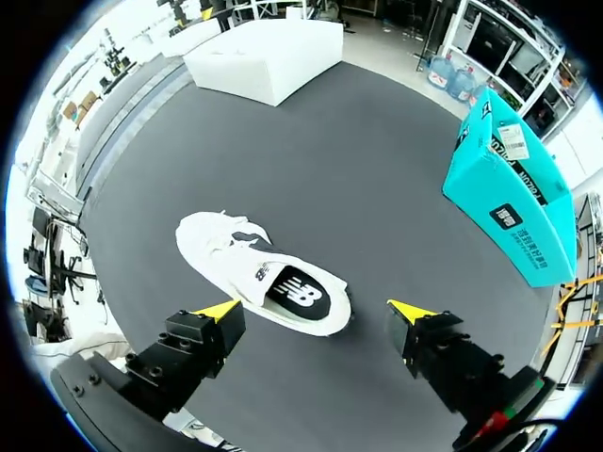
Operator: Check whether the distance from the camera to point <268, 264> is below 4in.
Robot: no
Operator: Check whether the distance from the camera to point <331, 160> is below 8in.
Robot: no
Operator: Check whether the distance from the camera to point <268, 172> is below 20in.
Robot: yes
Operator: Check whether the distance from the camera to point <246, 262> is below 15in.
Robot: yes
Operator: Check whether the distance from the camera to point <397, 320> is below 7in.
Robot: yes
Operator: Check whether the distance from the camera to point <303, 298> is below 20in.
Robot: yes
